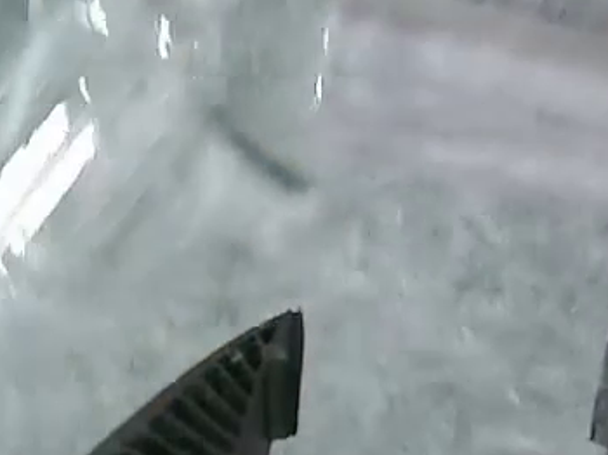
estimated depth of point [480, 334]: 218 mm.
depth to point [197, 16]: 215 mm.
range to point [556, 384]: 218 mm.
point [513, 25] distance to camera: 208 mm.
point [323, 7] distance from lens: 212 mm.
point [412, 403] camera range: 225 mm.
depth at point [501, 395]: 221 mm.
